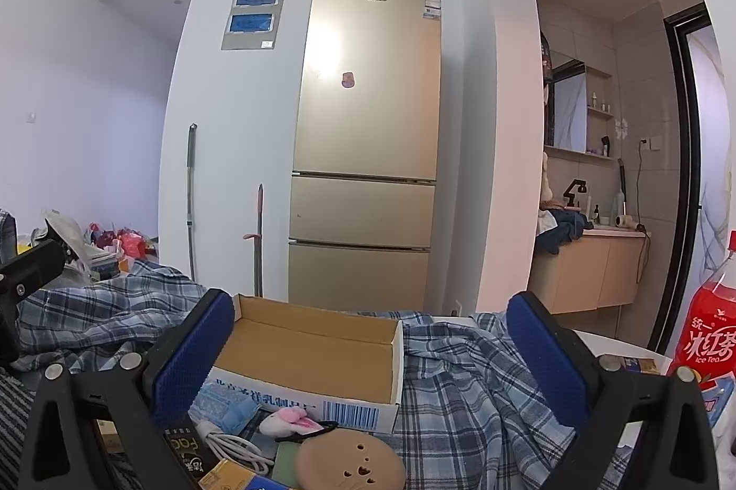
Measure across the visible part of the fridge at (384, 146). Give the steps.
Real span: about 50.9 cm
Opposite edges: (295, 140), (436, 151)
Span in pixels = sqrt((436 - 295)^2 + (151 - 140)^2) = 141 px
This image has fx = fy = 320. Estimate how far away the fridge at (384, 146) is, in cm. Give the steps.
Distance from the camera = focal length * real span / span in pixels = 320 * 50.9 / 141 = 115.5 cm
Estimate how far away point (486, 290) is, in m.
1.266
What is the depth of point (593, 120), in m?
1.652
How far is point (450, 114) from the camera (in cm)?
166.8
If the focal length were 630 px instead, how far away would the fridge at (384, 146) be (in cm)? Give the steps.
Distance from the camera = focal length * real span / span in pixels = 630 * 50.9 / 141 = 227.4 cm
